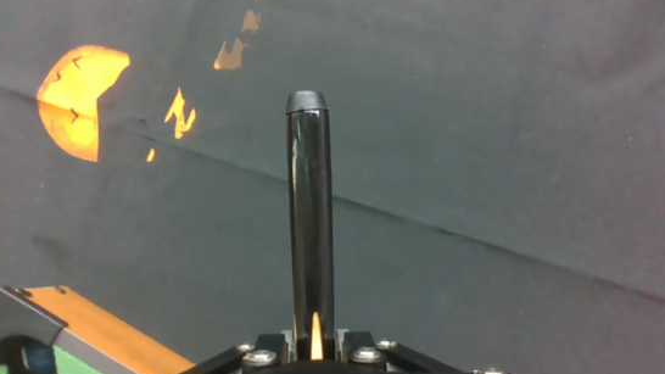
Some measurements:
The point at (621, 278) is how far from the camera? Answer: roughly 36.1cm
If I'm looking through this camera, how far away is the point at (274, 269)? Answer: roughly 35.5cm
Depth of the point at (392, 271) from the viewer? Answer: roughly 35.7cm
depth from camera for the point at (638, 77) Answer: roughly 37.9cm
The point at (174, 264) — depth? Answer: roughly 35.4cm
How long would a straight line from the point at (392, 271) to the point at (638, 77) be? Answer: roughly 21.4cm
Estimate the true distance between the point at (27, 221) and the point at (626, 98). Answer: roughly 40.5cm
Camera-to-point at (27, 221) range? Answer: roughly 35.5cm
